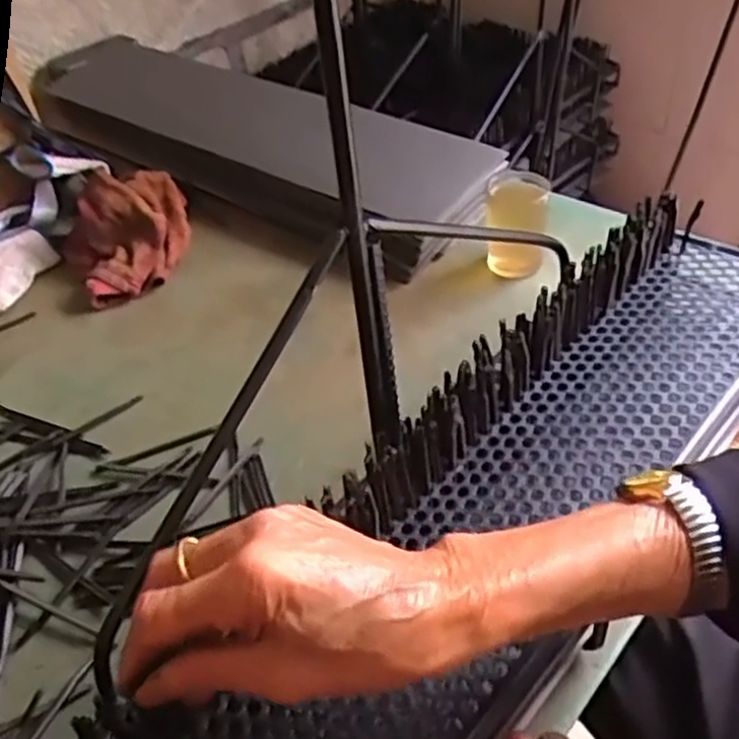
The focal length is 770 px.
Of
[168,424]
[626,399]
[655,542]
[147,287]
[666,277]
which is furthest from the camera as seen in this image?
[147,287]

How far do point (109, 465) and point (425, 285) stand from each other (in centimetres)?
33.0

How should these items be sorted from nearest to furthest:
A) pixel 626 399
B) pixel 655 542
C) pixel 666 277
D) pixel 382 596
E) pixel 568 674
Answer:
pixel 382 596, pixel 655 542, pixel 568 674, pixel 626 399, pixel 666 277

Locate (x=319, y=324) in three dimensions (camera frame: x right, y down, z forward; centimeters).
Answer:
(-4.9, -4.4, 75.3)

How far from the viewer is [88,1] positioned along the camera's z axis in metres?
1.131

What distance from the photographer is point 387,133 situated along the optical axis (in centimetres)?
83.6

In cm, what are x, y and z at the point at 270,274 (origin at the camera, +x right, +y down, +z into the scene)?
(-10.1, -9.7, 78.7)

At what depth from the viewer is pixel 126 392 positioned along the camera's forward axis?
2.185 ft

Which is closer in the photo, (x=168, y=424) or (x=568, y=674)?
(x=568, y=674)

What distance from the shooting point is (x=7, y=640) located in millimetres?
499

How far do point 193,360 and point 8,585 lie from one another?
24.3cm

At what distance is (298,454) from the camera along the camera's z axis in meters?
0.598

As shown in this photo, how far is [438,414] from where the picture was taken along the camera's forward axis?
46.2cm

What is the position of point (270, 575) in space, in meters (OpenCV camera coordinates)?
(-0.036, 0.074, 0.279)

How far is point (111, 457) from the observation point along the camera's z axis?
2.014 feet

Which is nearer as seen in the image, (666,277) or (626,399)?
(626,399)

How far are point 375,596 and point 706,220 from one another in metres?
1.775

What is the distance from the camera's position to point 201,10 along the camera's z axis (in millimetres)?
1378

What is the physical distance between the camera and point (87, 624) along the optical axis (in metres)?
0.503

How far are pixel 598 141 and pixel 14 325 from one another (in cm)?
115.1

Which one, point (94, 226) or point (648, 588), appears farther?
point (94, 226)

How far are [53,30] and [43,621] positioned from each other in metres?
0.942

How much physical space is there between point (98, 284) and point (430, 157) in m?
0.371
